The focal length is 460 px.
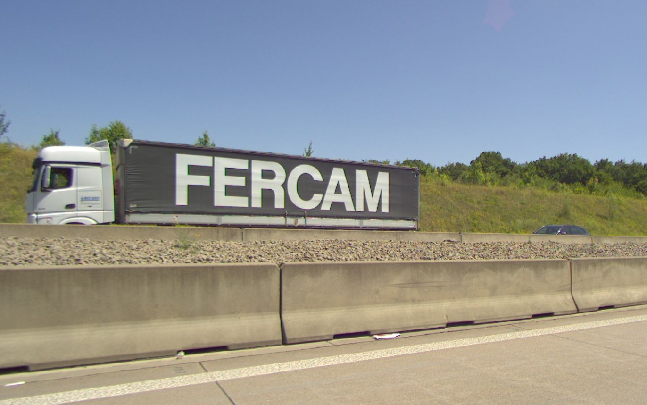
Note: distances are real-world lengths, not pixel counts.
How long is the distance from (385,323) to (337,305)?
0.78 m

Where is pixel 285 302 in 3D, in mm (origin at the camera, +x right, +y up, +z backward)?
(-504, -1292, -6242)

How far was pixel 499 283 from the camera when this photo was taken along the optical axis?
793 centimetres

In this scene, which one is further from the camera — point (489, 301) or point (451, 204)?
point (451, 204)

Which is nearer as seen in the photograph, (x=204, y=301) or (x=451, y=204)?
(x=204, y=301)

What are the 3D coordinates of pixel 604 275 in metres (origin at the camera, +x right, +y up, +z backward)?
(6.05, -1.50, -9.44)

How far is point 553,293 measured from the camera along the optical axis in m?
8.54

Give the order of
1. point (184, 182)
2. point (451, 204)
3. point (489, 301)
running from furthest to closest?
1. point (451, 204)
2. point (184, 182)
3. point (489, 301)

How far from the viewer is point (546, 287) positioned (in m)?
8.48

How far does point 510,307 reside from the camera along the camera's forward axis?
7854 millimetres

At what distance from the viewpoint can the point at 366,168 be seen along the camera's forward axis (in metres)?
22.4

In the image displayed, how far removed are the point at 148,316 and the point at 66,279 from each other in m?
0.93

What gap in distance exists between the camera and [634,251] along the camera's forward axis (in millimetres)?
12370

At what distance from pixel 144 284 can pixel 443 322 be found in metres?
4.44

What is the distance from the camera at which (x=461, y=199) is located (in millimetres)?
44622

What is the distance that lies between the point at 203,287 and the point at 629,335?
602 centimetres

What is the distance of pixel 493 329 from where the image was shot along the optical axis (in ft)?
22.7

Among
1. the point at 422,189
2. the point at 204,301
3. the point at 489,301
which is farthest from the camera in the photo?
the point at 422,189

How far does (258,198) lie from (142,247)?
12327 millimetres

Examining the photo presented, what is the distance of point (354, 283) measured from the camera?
675 cm

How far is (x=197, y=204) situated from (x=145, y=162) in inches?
94.4

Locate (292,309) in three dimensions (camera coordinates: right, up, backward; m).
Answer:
(-0.41, -1.39, -6.25)

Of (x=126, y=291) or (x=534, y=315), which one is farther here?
(x=534, y=315)
